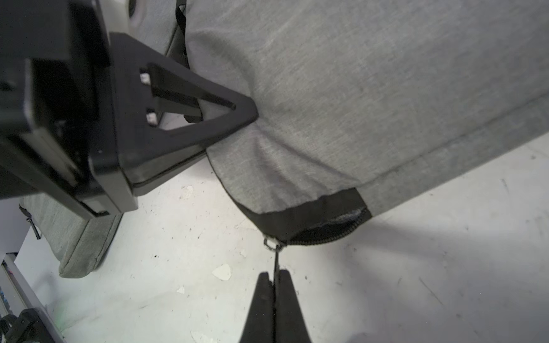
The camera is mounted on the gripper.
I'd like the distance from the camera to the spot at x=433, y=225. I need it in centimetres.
12 cm

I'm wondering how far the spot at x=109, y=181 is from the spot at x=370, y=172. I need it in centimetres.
13 cm

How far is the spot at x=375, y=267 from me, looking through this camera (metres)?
0.12 m

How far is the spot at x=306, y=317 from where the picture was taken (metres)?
0.13 m

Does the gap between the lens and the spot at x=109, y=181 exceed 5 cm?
yes

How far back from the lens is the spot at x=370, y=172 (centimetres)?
12 cm

